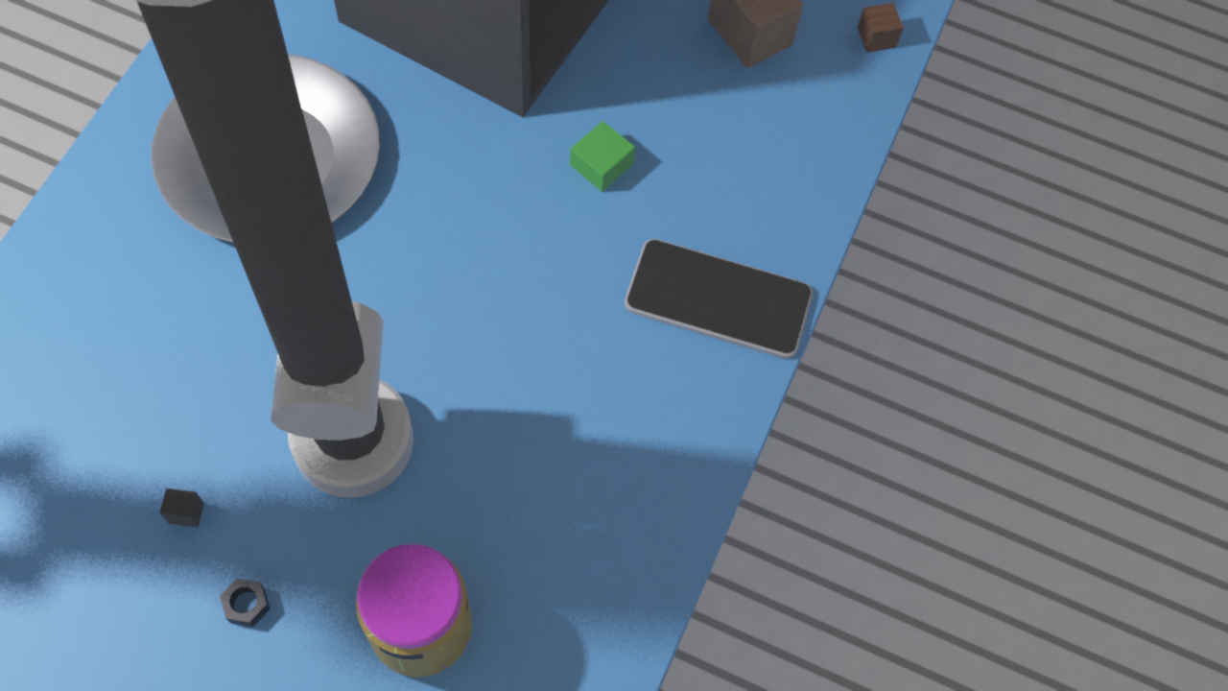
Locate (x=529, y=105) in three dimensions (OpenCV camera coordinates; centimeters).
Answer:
(-7.9, -22.4, 127.3)

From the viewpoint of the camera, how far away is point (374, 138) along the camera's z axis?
1234 mm

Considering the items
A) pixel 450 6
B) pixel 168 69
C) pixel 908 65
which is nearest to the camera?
pixel 168 69

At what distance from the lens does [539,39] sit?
51.09 inches

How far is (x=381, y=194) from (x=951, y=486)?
42.61 inches

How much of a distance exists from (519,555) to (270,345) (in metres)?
0.283

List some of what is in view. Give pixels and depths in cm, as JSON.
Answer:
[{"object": "nut", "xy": [237, 591], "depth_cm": 106.9}, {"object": "jar", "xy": [414, 609], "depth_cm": 97.2}]

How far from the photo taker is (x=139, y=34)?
7.372 ft

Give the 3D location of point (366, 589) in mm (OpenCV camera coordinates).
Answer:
(-177, 174, 977)

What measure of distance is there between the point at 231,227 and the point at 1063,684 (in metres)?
1.484

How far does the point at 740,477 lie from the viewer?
1139 mm

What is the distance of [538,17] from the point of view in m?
1.308

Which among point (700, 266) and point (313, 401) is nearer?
point (313, 401)

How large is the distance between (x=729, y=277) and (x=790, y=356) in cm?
8.9

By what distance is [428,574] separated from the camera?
98.4 centimetres

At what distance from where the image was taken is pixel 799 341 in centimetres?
118.6

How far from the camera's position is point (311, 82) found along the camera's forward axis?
4.148ft

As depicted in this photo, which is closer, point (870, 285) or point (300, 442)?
point (300, 442)
